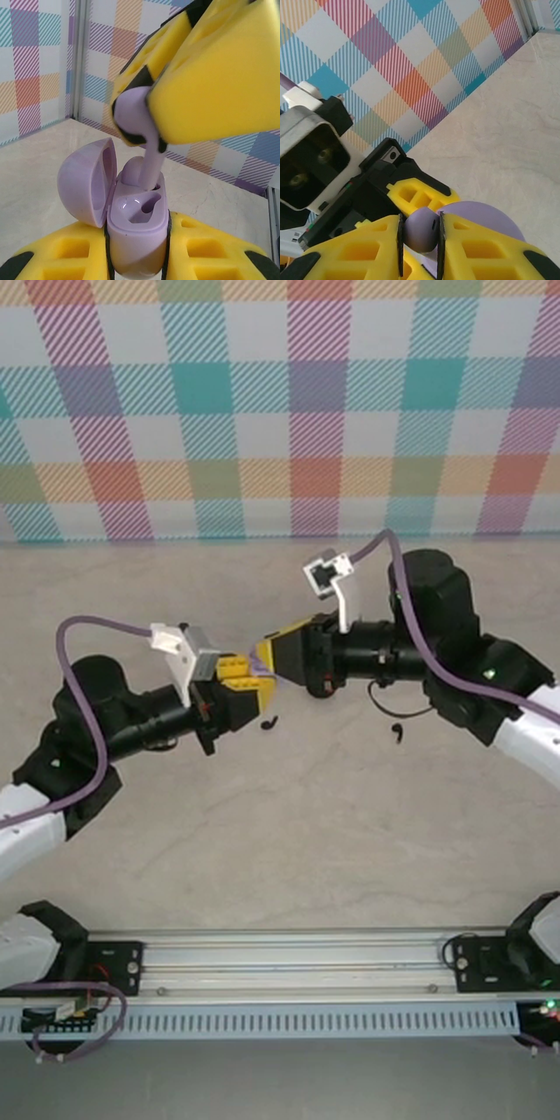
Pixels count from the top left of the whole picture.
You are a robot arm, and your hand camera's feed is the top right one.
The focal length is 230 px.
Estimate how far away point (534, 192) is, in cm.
42.3
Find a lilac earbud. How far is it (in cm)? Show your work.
Location: (421, 229)
Endpoints: (421, 207), (421, 253)
Span in pixels = 253 - 207 = 46 px
Physical span: about 1.6 cm
Depth = focal length * physical span / span in pixels = 230 * 1.6 / 46 = 8.0 cm
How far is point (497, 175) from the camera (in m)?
0.488
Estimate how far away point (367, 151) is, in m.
0.736
